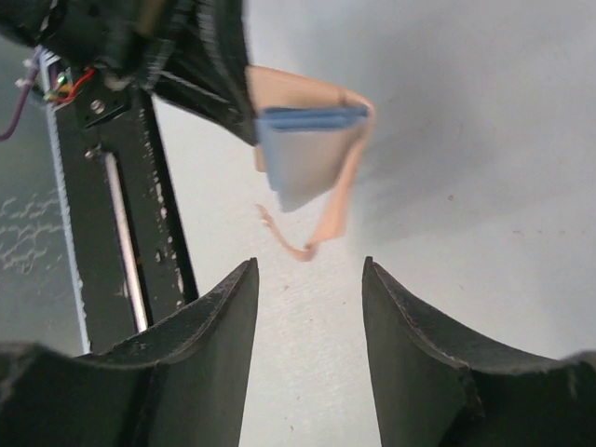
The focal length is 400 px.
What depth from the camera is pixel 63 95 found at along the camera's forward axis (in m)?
0.493

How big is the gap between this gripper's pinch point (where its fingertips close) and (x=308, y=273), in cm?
21.1

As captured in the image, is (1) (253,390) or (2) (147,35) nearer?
(2) (147,35)

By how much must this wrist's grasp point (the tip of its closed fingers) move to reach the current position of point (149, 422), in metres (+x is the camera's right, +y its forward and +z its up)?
(-0.025, -0.094, -0.010)

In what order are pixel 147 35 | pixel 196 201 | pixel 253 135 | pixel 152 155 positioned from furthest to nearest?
1. pixel 152 155
2. pixel 196 201
3. pixel 253 135
4. pixel 147 35

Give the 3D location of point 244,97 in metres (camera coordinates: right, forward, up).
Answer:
(-0.034, 0.256, 0.080)

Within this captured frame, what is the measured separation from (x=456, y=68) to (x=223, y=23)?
22.2 centimetres

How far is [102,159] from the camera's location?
0.456 metres

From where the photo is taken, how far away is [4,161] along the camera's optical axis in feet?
1.672

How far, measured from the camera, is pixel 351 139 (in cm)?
23.6

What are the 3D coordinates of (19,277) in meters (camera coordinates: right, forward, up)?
(-0.317, 0.465, -0.061)

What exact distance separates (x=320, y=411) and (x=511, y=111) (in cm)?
29.6

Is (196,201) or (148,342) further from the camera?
(196,201)

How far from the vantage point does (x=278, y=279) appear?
1.203ft

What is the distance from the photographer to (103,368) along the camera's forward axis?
40 mm

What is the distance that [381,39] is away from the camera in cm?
37.5

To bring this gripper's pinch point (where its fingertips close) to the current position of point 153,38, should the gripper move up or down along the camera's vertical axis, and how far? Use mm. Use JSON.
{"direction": "up", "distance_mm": 118}

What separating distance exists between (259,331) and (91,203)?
0.243 meters

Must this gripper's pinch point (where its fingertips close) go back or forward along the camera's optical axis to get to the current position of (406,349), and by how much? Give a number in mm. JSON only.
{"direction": "back", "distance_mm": 69}

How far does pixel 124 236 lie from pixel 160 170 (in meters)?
0.078

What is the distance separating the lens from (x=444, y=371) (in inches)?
2.30

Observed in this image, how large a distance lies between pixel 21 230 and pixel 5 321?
0.341 ft

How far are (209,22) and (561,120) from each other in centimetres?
27.7

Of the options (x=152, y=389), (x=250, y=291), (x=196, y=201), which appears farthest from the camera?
(x=196, y=201)

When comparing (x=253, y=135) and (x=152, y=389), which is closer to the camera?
(x=152, y=389)

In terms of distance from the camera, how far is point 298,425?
13.28 inches

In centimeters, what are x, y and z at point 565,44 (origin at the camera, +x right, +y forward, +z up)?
(22.1, 32.0, 14.8)
